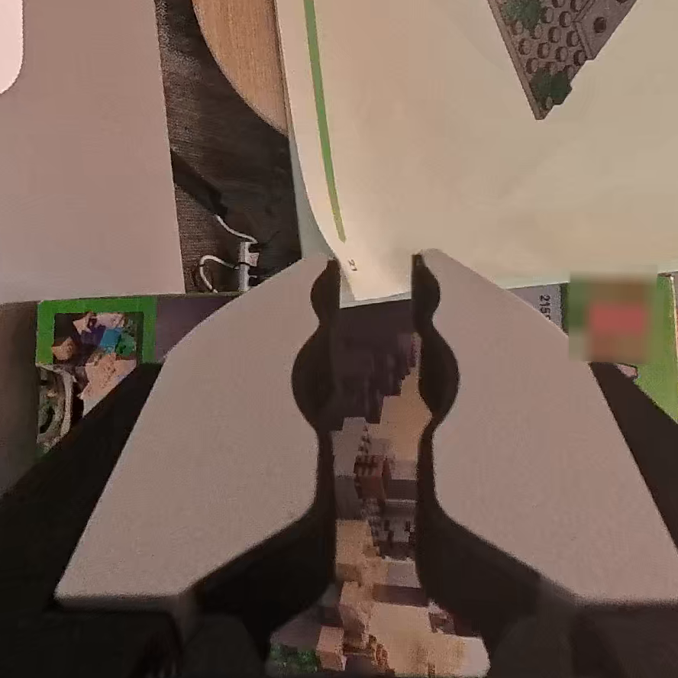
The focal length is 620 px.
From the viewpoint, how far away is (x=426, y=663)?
9.13 inches

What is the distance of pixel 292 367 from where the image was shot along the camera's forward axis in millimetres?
95

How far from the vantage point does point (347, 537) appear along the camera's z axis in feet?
0.80

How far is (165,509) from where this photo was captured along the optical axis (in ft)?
0.25

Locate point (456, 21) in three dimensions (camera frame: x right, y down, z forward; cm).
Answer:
(2.8, -7.6, 14.0)

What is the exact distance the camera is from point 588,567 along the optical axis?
6.6 cm

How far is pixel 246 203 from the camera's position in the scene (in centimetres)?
180.6

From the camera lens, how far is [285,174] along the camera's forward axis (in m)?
2.02

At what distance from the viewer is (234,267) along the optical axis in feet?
5.72

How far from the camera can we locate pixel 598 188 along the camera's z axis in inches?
6.07
